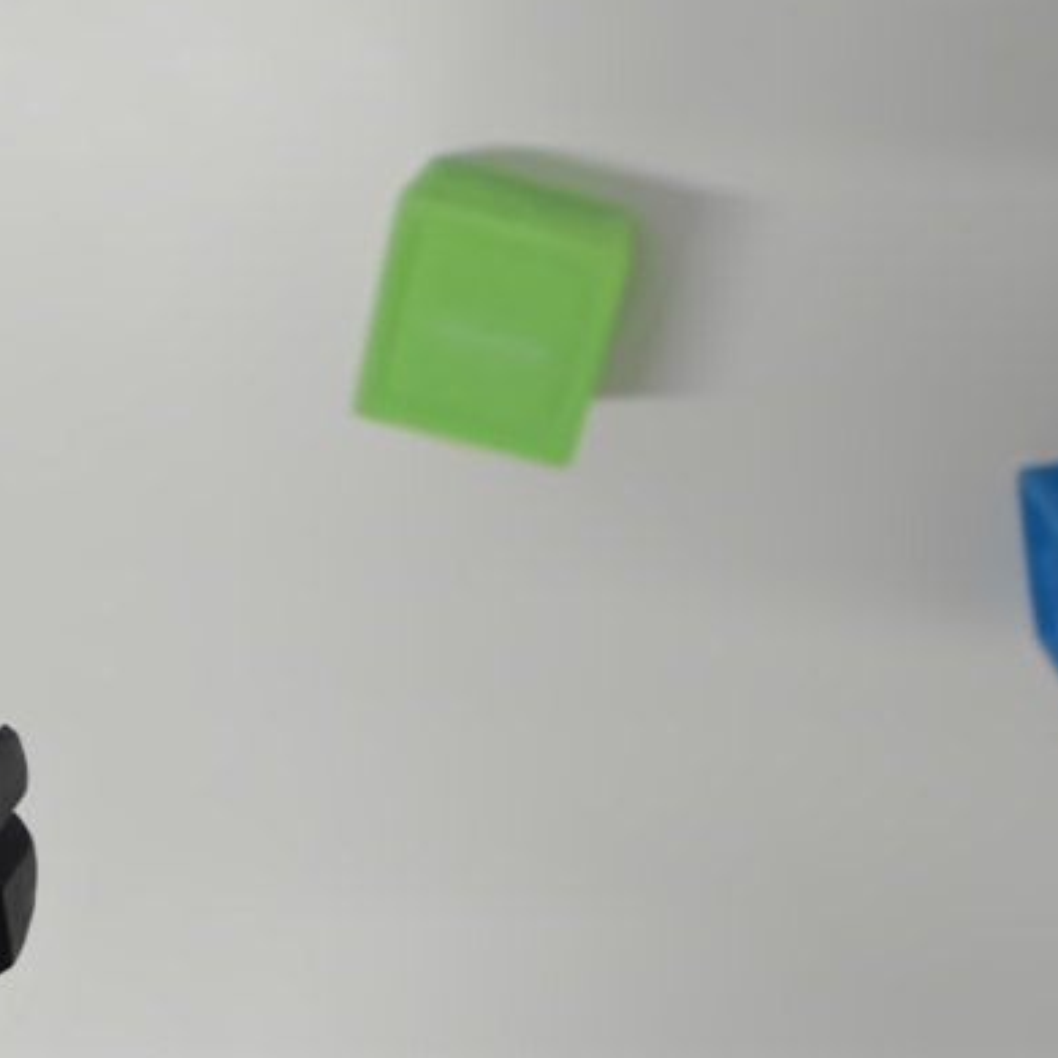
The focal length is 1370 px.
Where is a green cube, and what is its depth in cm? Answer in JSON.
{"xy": [505, 272], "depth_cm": 31.4}
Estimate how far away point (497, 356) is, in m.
0.320
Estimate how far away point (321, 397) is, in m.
0.379
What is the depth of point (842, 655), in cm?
39.9
